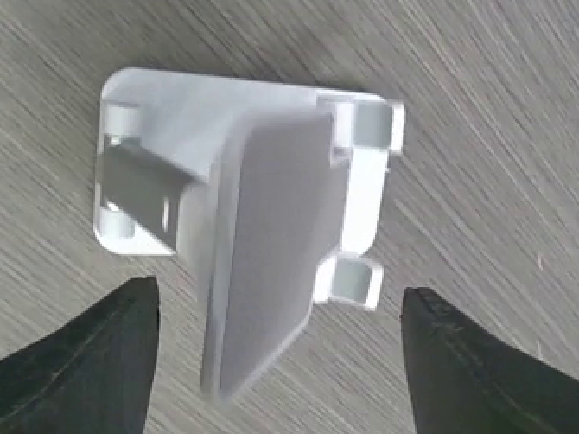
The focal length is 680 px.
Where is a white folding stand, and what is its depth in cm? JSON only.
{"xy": [254, 180], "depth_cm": 14.0}
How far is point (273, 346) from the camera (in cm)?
17.2
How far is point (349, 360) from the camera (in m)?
0.296
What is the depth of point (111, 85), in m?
0.227
